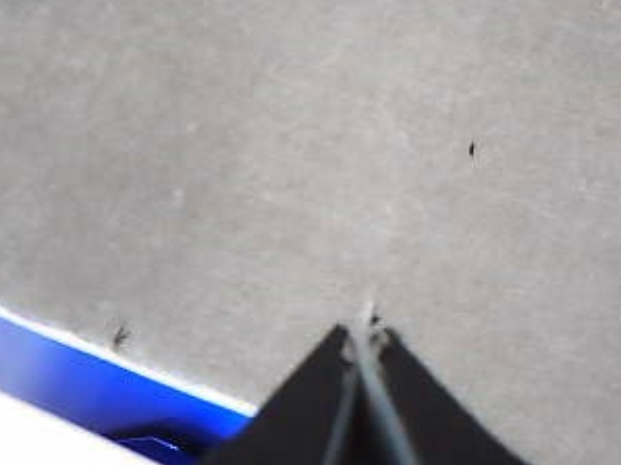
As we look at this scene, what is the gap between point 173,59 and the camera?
42.0cm

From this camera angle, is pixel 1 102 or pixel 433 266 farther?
pixel 1 102

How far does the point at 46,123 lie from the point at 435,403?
34.9cm

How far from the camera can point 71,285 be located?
0.40m

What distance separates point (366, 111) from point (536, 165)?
75 mm

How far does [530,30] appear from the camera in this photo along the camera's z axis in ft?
1.28

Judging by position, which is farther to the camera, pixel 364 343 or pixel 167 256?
pixel 167 256

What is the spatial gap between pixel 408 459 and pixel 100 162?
13.29 inches

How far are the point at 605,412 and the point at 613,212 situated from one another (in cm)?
7.7

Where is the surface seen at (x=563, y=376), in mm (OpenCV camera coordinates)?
(94, 53, 346)

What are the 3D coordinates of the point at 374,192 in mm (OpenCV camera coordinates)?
(26, -17, 383)

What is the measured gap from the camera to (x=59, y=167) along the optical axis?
16.28 inches

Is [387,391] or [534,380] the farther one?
[534,380]

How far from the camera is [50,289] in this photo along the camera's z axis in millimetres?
396

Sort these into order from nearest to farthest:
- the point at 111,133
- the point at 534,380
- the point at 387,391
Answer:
the point at 387,391, the point at 534,380, the point at 111,133

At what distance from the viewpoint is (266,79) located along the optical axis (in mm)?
408

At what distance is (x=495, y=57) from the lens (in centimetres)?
39.1

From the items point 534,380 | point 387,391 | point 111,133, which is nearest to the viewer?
point 387,391

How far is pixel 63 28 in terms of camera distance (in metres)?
0.44

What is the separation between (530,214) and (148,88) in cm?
17.7

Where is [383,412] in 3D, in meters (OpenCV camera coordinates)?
(0.008, 0.020, 0.104)

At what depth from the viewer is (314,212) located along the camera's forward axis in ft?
1.26

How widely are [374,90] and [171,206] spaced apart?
9.9 cm
